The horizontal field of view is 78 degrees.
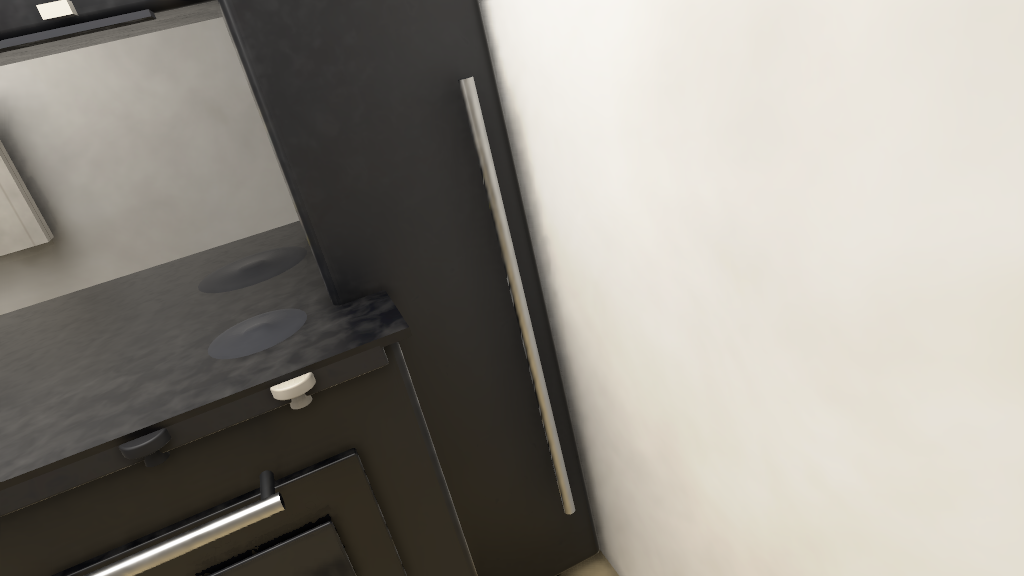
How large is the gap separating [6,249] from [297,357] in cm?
203.3

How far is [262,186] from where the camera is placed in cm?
270.6

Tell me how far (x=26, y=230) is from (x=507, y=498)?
2114mm

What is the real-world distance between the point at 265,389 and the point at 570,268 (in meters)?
0.562

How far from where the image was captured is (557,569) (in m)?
1.619

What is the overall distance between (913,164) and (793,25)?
0.152 metres

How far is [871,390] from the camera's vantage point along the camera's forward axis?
586mm

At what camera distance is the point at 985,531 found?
1.720ft

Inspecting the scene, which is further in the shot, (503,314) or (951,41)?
(503,314)

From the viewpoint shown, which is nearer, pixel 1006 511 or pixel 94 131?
pixel 1006 511

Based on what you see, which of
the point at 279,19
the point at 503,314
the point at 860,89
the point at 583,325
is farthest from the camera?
the point at 503,314

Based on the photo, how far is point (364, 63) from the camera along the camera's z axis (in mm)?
1075

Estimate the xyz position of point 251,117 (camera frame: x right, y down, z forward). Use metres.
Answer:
(-1.075, -0.704, 2.608)

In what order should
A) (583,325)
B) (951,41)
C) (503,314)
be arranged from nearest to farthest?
(951,41) < (583,325) < (503,314)

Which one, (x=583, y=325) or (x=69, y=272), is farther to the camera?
(x=69, y=272)

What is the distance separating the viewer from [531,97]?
1.064m

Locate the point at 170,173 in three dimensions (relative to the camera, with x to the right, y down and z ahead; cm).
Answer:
(-138.3, -46.4, 256.0)

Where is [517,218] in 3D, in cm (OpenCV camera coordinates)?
(1.1, -14.0, 127.2)

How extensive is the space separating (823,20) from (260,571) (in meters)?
1.116

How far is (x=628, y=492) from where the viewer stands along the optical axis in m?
1.312

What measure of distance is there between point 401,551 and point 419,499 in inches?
4.52

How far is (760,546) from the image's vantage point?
2.890 ft

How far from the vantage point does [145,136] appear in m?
2.488
